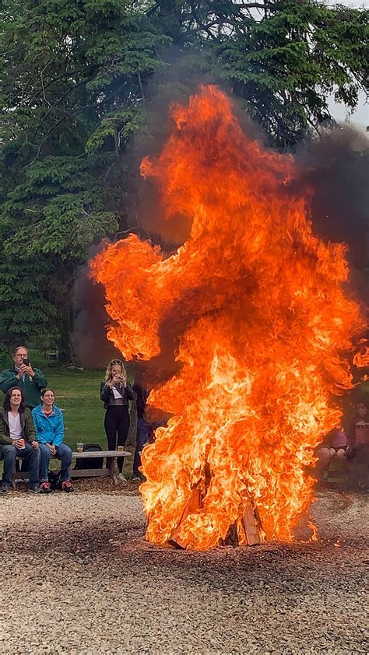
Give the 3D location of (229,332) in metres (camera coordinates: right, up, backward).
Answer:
(0.46, -0.05, -7.89)

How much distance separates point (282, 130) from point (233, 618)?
34.2 ft

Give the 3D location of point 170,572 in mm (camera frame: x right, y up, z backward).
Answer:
(-117, -2105, -6625)

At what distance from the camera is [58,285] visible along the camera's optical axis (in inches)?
601

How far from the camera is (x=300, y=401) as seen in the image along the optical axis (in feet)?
26.5

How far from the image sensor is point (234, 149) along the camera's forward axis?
8.38 metres

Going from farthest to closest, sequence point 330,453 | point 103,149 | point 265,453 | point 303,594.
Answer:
point 103,149
point 330,453
point 265,453
point 303,594

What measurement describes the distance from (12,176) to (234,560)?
35.0 feet

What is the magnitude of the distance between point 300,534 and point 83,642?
3.41m

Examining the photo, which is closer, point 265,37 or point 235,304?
point 235,304

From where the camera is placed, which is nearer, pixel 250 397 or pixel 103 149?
pixel 250 397

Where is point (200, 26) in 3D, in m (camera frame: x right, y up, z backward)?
(0.29, 5.57, -14.28)

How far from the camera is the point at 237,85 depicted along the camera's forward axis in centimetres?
1338

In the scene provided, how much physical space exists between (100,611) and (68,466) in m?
5.66

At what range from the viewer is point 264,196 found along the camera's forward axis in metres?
8.14

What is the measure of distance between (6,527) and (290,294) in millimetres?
4039

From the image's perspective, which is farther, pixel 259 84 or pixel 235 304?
pixel 259 84

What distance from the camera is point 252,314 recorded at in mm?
7902

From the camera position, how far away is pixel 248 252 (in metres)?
7.96

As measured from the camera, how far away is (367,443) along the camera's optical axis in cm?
1189

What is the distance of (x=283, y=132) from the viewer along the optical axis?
14.2m

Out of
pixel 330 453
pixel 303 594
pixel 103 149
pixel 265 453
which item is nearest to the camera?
pixel 303 594

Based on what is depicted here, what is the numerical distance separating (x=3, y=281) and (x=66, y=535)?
337 inches
